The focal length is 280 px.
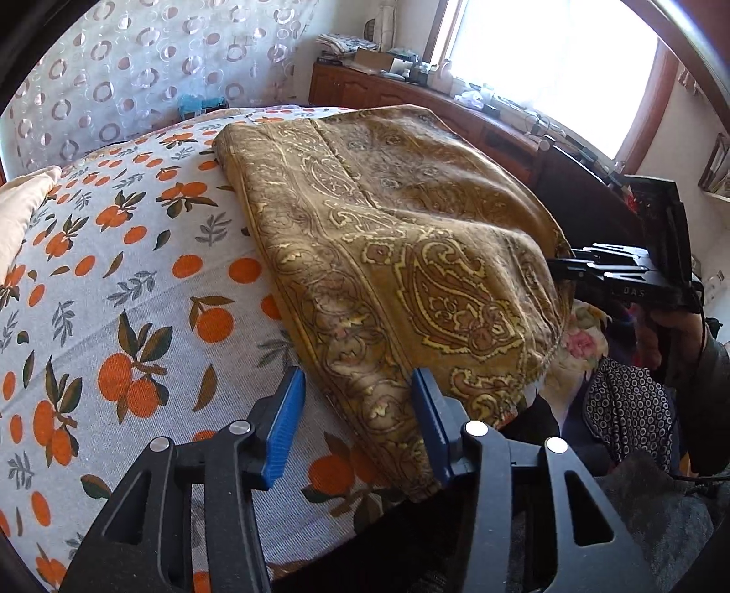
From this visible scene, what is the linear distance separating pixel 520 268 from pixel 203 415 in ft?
0.663

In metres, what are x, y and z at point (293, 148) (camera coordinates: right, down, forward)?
(-0.057, -0.141, 0.217)

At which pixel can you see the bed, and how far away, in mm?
[137, 292], 133 mm

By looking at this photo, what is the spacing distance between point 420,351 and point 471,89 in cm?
183.3

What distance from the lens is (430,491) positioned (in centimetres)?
9.4

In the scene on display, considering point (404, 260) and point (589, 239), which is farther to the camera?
point (589, 239)

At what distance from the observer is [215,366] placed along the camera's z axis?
0.401 feet

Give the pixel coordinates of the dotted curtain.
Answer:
[114, 69]

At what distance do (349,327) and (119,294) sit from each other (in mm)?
145

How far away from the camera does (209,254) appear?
16.1cm

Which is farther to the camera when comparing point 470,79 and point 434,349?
point 470,79

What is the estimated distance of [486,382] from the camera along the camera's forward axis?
118mm

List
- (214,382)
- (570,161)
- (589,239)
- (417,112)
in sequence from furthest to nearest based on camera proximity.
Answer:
(589,239) → (570,161) → (417,112) → (214,382)

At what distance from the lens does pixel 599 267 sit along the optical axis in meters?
0.185

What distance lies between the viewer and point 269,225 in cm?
15.2

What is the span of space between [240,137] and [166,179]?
0.082m

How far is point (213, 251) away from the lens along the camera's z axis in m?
0.164

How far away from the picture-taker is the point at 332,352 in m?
0.121

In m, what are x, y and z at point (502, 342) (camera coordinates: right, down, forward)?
(0.072, 0.017, 0.126)
